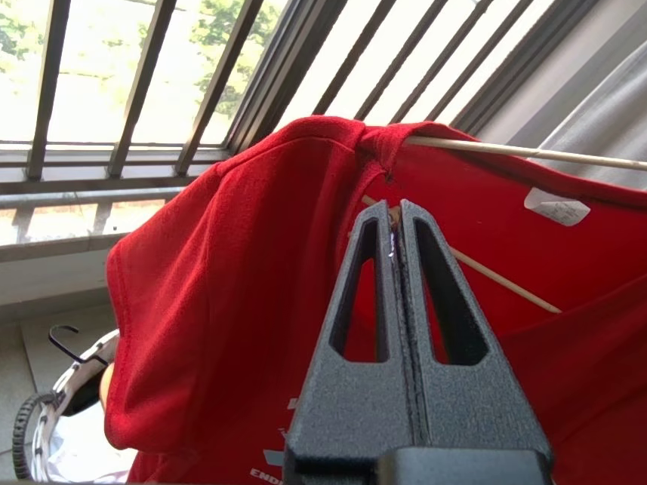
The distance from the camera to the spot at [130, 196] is 94.4 cm.
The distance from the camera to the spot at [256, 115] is 107.7 cm.
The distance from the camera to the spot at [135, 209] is 94.6 cm.
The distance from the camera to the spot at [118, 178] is 93.7 cm.
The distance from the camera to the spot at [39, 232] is 82.5 cm.
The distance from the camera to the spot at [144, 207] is 95.9 cm.
